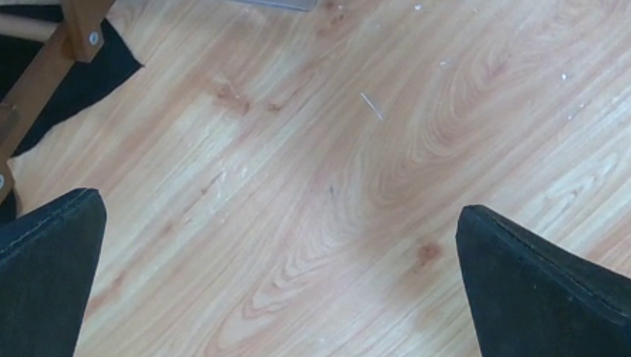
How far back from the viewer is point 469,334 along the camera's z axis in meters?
0.423

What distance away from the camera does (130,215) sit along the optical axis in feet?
1.436

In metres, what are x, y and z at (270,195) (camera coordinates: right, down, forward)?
(-0.032, 0.011, 0.425)

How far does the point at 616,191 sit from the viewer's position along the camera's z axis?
1.319ft

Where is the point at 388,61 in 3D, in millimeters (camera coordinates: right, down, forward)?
(48, -78, 407)

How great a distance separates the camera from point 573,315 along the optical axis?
0.308 feet

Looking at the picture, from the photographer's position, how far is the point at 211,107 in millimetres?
423

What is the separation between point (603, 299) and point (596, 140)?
341mm

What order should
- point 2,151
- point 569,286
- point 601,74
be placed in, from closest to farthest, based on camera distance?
point 569,286
point 2,151
point 601,74

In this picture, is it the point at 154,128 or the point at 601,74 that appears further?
the point at 154,128

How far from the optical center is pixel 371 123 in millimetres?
413

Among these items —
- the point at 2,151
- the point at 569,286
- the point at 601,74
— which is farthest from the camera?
the point at 601,74

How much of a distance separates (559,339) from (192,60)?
14.20 inches

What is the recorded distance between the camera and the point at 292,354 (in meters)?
0.437

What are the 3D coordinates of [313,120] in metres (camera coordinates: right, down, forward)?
(-0.002, -0.040, 0.417)

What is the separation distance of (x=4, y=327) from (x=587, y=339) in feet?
0.289

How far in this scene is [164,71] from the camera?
423 millimetres

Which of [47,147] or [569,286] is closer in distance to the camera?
[569,286]

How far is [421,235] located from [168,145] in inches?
7.27

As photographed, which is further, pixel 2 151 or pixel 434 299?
pixel 434 299

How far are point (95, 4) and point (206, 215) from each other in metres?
0.163

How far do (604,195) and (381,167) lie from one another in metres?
0.142

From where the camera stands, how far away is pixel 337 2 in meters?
0.406
